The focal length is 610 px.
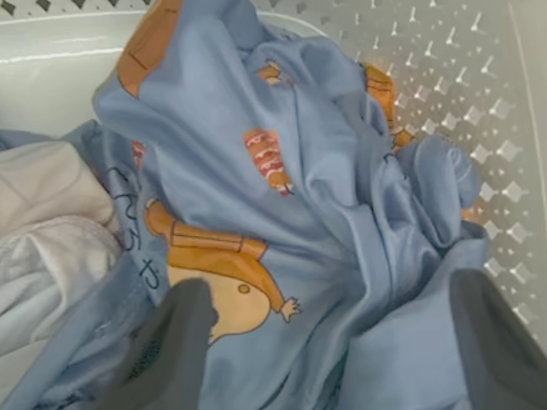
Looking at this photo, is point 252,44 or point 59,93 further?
point 59,93

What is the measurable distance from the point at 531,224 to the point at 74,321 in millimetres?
128

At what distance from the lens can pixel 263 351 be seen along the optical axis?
6.16 inches

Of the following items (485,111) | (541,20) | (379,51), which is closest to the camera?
(541,20)

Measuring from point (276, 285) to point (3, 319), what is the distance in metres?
0.082

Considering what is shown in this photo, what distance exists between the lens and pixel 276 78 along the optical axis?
6.47 inches

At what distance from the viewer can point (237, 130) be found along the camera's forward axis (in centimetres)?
15.7

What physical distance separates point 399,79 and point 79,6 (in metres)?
0.112

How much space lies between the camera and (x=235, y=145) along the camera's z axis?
0.157 meters

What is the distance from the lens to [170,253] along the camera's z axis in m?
0.162

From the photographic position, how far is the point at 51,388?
18.2cm

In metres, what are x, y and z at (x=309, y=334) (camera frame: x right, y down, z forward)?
(0.010, 0.033, 0.159)

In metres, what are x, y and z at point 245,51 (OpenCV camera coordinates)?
(-0.007, -0.041, 0.167)

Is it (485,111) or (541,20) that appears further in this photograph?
(485,111)

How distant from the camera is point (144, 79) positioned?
0.158 m

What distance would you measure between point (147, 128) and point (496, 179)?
9.4 centimetres

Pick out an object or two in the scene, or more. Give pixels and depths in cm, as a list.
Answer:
- clothes [294,239]: 15.8 cm

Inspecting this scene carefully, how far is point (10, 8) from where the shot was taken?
21.1cm
